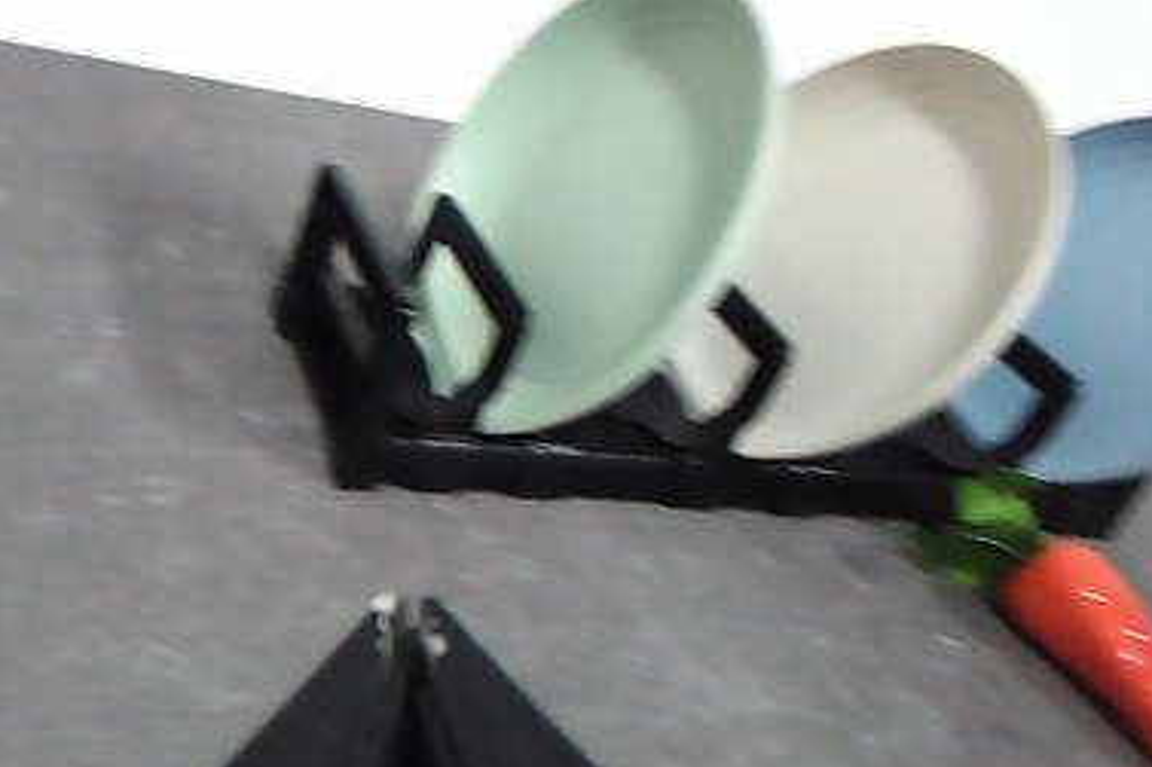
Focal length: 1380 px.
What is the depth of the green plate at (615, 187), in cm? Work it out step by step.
True span: about 18.7 cm
Edge pixels: (434, 386), (752, 11)
Apparent span = sqrt((752 - 434)^2 + (386 - 11)^2) = 492 px
Distance = focal length * true span / apparent span = 1380 * 18.7 / 492 = 52.5 cm
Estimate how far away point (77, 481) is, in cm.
47.1
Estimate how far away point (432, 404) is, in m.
0.532
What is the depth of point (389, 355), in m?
0.494
